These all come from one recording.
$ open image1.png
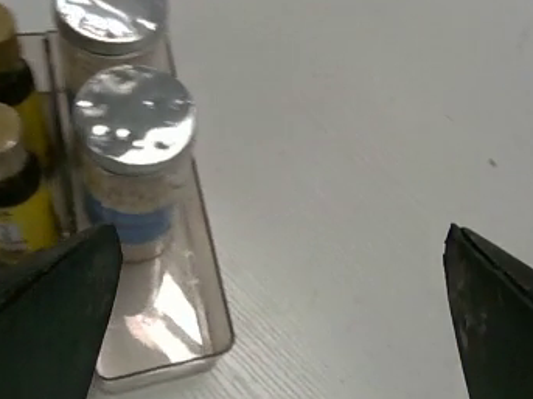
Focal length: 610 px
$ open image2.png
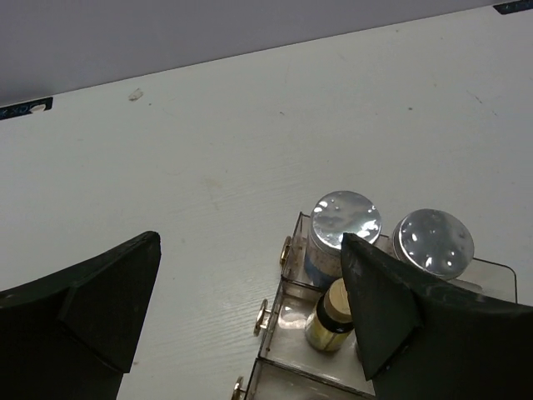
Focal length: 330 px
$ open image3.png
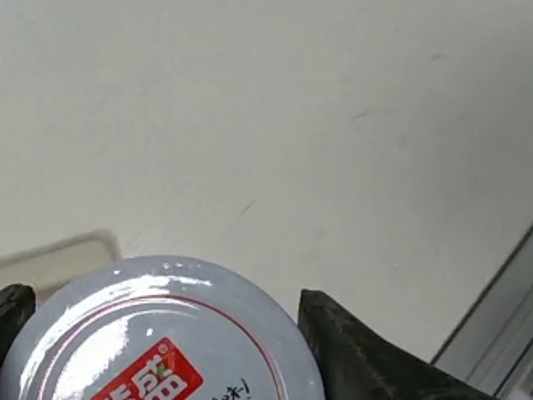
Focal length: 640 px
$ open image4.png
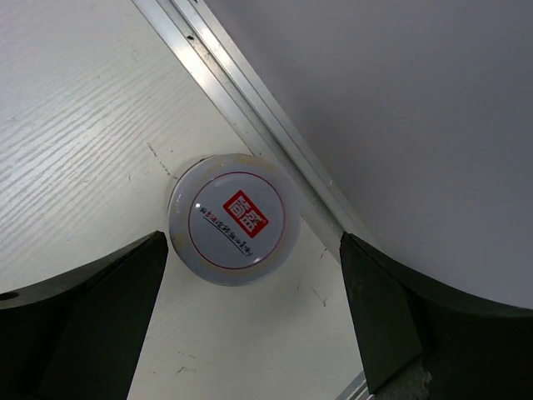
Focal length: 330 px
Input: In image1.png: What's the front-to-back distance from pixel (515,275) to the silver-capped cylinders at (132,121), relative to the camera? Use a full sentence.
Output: The additional distance from the camera to the silver-capped cylinders at (132,121), beyond pixel (515,275), is 185 millimetres.
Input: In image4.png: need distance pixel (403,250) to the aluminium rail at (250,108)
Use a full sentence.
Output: Measured point to point, pixel (403,250) and the aluminium rail at (250,108) are 184 millimetres apart.
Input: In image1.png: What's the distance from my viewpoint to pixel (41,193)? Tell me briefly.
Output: Along the camera's viewing axis, pixel (41,193) is 331 millimetres out.
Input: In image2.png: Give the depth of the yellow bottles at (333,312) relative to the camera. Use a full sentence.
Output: The camera is separated from the yellow bottles at (333,312) by 234 millimetres.
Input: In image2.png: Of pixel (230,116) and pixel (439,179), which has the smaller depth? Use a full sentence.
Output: Checking pixel (230,116) against pixel (439,179), the one with less depth is pixel (439,179).
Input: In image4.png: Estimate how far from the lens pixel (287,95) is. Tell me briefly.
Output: Pixel (287,95) is at a depth of 247 millimetres.
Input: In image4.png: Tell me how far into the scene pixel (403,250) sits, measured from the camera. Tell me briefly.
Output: The depth at pixel (403,250) is 294 millimetres.
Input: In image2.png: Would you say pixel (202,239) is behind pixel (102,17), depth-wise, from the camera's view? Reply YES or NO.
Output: NO.
